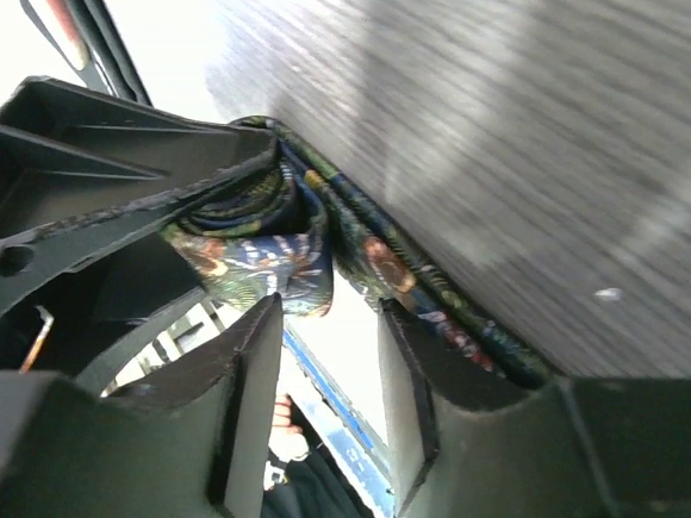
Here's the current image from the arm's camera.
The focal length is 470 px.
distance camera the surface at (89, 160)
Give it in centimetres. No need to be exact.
14 cm
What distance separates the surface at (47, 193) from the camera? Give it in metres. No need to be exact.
0.14 m
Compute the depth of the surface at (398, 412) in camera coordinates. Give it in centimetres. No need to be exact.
10 cm
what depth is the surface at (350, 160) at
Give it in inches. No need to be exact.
5 in
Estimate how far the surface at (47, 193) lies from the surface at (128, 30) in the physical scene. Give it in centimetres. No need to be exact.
17 cm
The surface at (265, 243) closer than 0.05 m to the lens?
No
